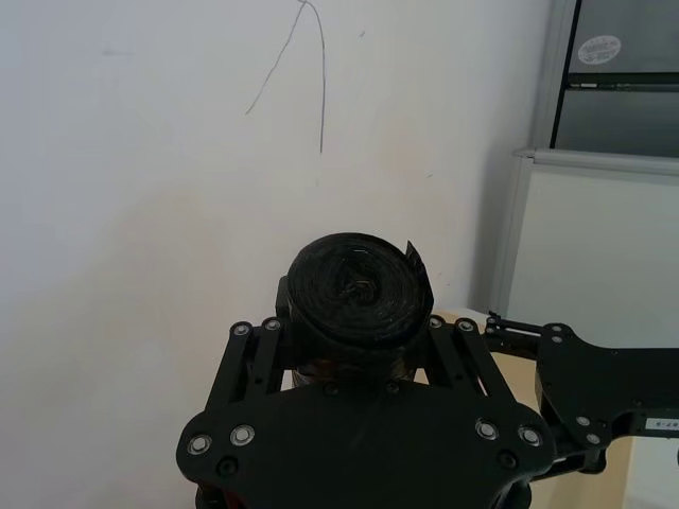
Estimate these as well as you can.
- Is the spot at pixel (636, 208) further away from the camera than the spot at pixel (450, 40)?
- yes
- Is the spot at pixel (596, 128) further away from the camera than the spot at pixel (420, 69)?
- yes
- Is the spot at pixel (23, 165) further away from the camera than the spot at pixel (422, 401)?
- yes
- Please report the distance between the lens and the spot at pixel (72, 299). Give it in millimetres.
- Around 214 millimeters.
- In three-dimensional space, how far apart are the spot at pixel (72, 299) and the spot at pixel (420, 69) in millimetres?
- Looks like 474 millimeters.
